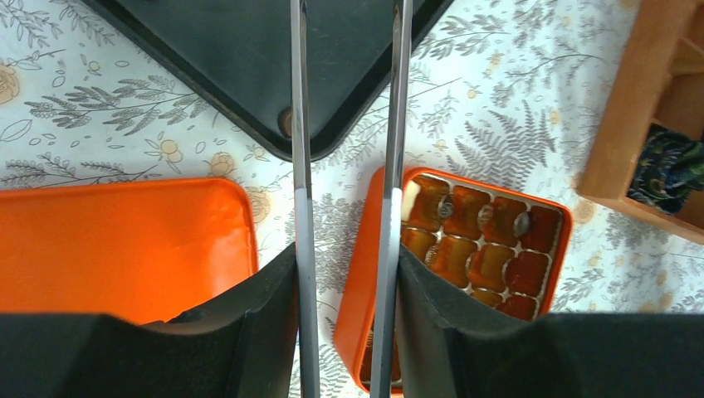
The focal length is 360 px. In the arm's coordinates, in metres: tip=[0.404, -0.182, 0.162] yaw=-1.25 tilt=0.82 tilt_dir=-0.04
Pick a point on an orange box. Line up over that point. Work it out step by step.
Orange box: at (485, 259)
Spot straight below the gripper: (283, 204)
Gap right in the picture ≈ 0.174 m
Gap up in the picture ≈ -0.053 m
Picture right, in the arm's axes = (cos(yaw), sin(yaw)) = (cos(-1.25), sin(-1.25)) = (0.315, -0.949)
Picture up, in the arm's axes = (-sin(yaw), cos(yaw)) = (0.949, 0.315)
Move = gap right × picture right + gap up × picture up = 0.174 × (0.315, -0.949) + (-0.053) × (0.949, 0.315) = (0.005, -0.182) m
Target = tip + move = (0.404, -0.182) + (0.005, -0.182) = (0.409, -0.364) m
Distance to move = √(0.005² + (-0.182)²) = 0.182 m
Already lined up (within 0.02 m)? 0.182 ≥ 0.02, so no
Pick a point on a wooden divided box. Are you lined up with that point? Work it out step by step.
Wooden divided box: at (658, 84)
Spot straight below the gripper: (283, 204)
Gap right in the picture ≈ 0.365 m
Gap up in the picture ≈ 0.113 m
Picture right, in the arm's axes = (cos(yaw), sin(yaw)) = (cos(-1.25), sin(-1.25)) = (0.315, -0.949)
Picture up, in the arm's axes = (-sin(yaw), cos(yaw)) = (0.949, 0.315)
Move = gap right × picture right + gap up × picture up = 0.365 × (0.315, -0.949) + 0.113 × (0.949, 0.315) = (0.222, -0.311) m
Target = tip + move = (0.404, -0.182) + (0.222, -0.311) = (0.626, -0.493) m
Distance to move = √(0.222² + (-0.311)²) = 0.382 m
Lined up (within 0.02 m)? 0.382 ≥ 0.02, so no
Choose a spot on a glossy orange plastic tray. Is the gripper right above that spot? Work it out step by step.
Glossy orange plastic tray: at (128, 249)
Spot straight below the gripper: (283, 204)
Gap right in the picture ≈ -0.113 m
Gap up in the picture ≈ -0.028 m
Picture right, in the arm's axes = (cos(yaw), sin(yaw)) = (cos(-1.25), sin(-1.25)) = (0.315, -0.949)
Picture up, in the arm's axes = (-sin(yaw), cos(yaw)) = (0.949, 0.315)
Move = gap right × picture right + gap up × picture up = -0.113 × (0.315, -0.949) + (-0.028) × (0.949, 0.315) = (-0.062, 0.098) m
Target = tip + move = (0.404, -0.182) + (-0.062, 0.098) = (0.342, -0.084) m
Distance to move = √((-0.062)² + 0.098²) = 0.116 m
Lined up (within 0.02 m)? 0.116 ≥ 0.02, so no
